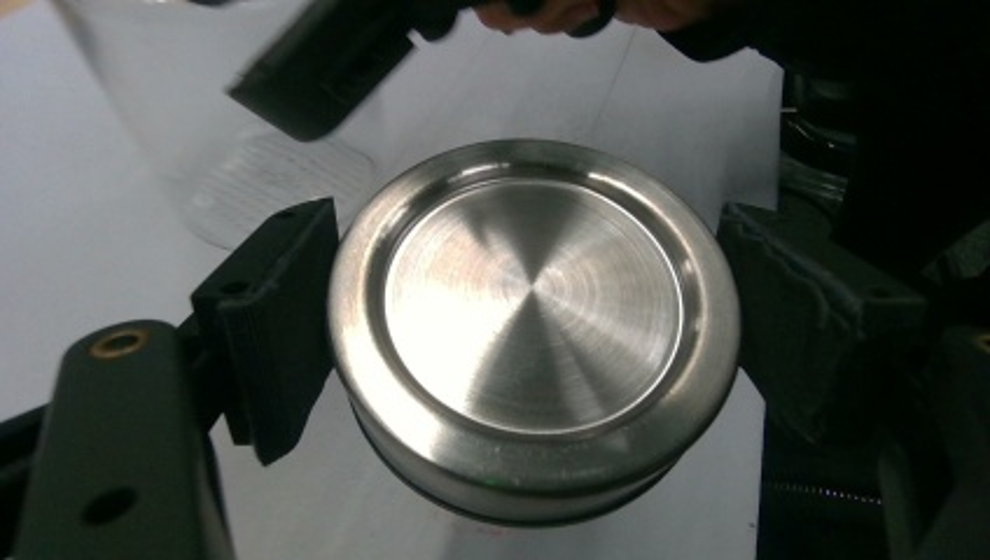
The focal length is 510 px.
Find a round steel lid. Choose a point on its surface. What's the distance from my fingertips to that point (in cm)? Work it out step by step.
Where the fingertips would meet: at (517, 258), depth ≈ 10.8 cm
Round steel lid: at (533, 313), depth ≈ 8.4 cm
Forward = object depth − fingertip depth = 8.4 − 10.8 = -2.4 cm
Right of the fingertips ≈ 0.2 cm
Down from the fingertips ≈ 1.0 cm
Total distance = √(forward² + right² + down²) = √((-2.4)² + 0.2² + 1.0²) = 2.6 cm
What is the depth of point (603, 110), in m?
0.317
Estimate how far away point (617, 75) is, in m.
0.340
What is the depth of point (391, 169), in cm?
27.7
